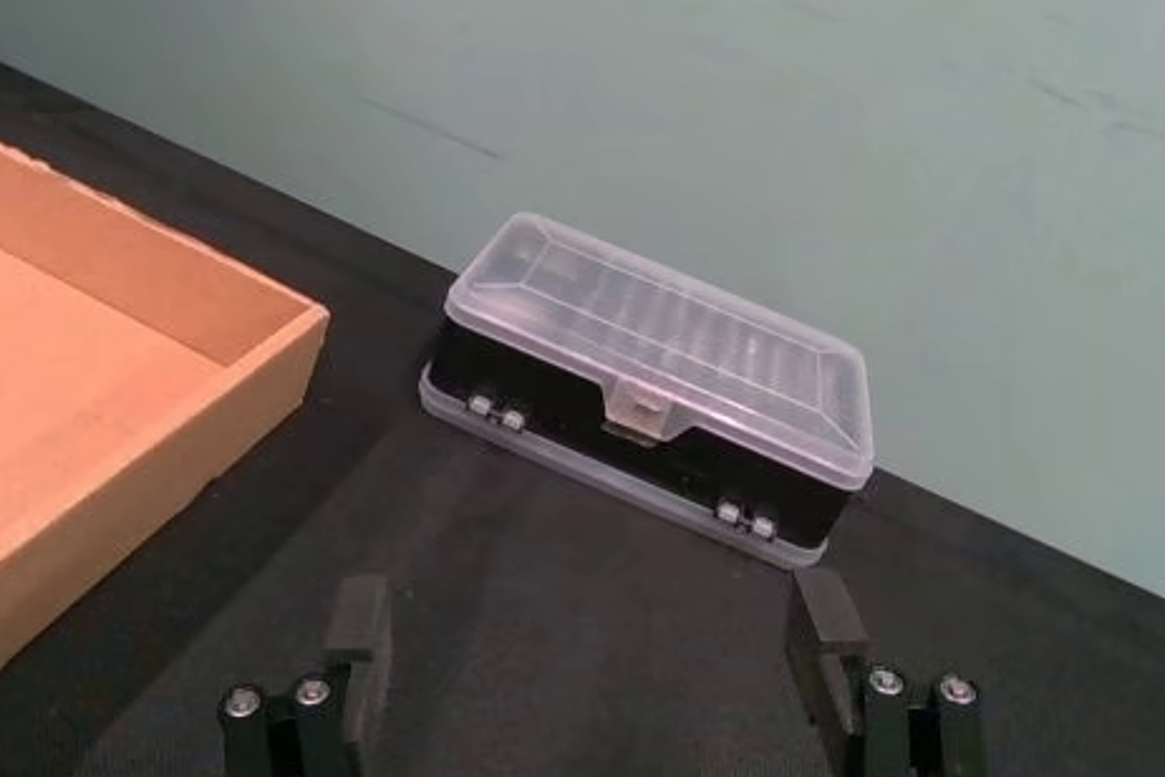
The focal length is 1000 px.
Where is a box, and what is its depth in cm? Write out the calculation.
Position in the image: (598, 362)
Endpoints: (447, 297), (866, 477)
Apparent size = sqrt((866 - 447)^2 + (477 - 297)^2) = 456 px
True size ≈ 15.0 cm
Depth = focal length * true size / apparent size = 1000 * 15.0 / 456 = 32.9 cm
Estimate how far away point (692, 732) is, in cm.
27.0
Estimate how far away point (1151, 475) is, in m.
0.645
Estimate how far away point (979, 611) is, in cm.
35.6
